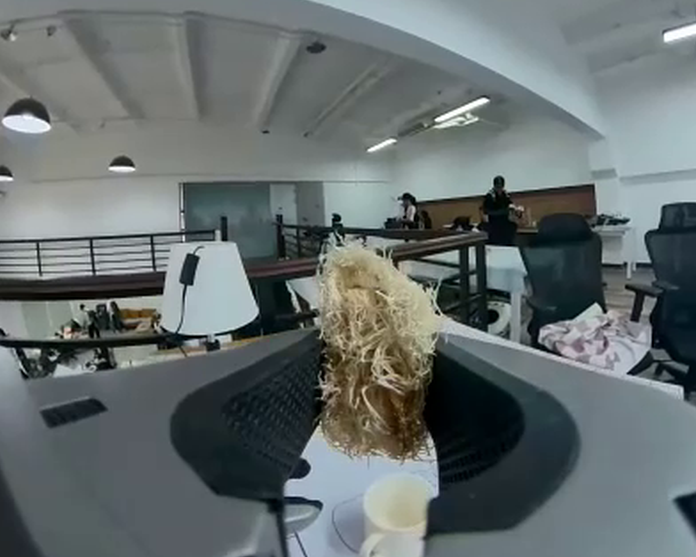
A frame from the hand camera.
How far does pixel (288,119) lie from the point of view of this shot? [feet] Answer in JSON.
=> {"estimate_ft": 17.1}
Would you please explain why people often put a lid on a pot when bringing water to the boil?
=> A lid traps heat and steam, so the water boils faster and uses less energy.
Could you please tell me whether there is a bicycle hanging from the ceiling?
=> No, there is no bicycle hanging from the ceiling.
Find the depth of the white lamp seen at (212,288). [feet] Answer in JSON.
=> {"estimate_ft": 1.8}
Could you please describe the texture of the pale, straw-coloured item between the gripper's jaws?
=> It looks shaggy and stringy, made of many thin, tangled, curly strands.
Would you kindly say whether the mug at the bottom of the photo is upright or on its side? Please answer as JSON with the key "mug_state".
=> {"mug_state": "upright"}
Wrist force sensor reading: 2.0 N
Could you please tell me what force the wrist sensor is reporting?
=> 2.0 N
